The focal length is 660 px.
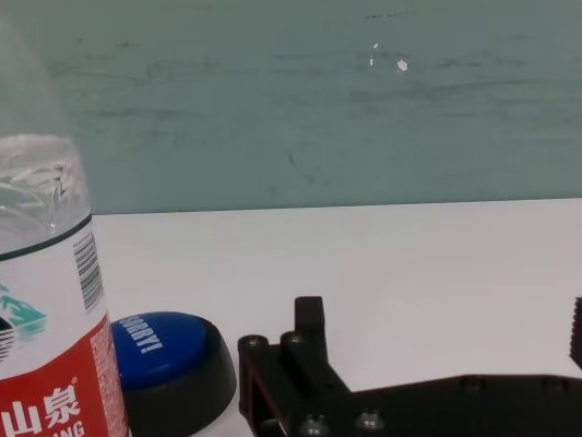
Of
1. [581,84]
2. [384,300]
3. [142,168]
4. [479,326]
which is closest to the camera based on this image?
[479,326]

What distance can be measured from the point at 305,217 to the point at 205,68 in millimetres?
165

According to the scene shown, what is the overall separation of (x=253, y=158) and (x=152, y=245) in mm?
127

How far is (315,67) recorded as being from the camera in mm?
588

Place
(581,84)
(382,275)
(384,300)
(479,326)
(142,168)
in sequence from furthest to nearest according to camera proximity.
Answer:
(142,168), (581,84), (382,275), (384,300), (479,326)

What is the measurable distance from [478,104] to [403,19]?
0.098 metres

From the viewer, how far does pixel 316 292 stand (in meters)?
0.461

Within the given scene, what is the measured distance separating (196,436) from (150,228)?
0.329 m

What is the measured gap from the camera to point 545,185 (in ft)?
1.926

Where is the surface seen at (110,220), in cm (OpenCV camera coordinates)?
(-18.0, 0.2, 66.2)

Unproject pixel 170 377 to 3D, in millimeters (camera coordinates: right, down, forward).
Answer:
(-55, 73, 305)

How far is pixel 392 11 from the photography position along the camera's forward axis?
0.561 meters

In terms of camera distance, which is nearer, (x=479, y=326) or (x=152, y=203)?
(x=479, y=326)

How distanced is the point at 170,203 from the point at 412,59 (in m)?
0.271

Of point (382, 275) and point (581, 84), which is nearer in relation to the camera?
point (382, 275)

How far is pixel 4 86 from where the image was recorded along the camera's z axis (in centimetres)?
20.0

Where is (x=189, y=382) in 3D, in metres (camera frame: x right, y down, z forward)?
(-0.047, 0.077, 0.309)

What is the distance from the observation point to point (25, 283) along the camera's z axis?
0.674ft

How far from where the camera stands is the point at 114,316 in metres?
0.456

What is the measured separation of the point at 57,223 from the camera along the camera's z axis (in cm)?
21.0

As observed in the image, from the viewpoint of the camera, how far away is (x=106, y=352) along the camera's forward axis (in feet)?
0.785

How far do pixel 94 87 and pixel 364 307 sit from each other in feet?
1.180

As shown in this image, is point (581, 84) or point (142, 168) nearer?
point (581, 84)
